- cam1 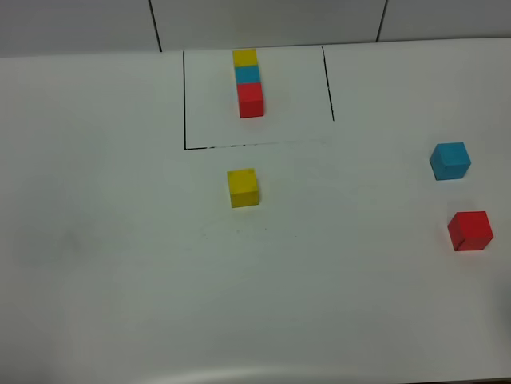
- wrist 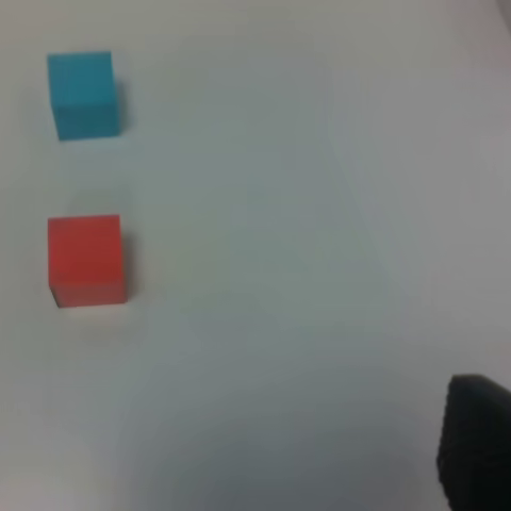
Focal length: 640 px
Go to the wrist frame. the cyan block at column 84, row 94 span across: 0.039 m
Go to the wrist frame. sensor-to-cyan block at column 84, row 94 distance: 0.383 m
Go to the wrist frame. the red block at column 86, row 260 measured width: 0.039 m
